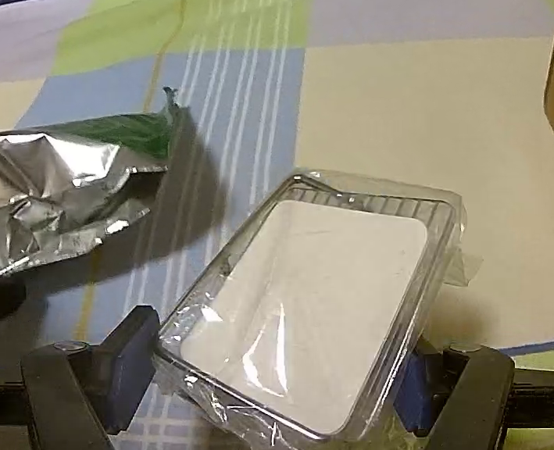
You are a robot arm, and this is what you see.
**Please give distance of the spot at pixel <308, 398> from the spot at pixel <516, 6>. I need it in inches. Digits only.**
10.9

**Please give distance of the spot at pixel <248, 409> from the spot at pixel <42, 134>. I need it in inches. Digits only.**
5.5

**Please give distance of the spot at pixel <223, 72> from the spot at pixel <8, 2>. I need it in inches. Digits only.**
7.8

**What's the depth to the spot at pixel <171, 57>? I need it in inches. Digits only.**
11.7

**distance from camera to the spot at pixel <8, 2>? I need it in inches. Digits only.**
14.3

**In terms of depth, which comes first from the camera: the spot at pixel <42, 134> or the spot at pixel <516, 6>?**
spot at pixel <42, 134>

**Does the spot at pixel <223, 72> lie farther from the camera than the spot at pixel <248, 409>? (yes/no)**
Yes

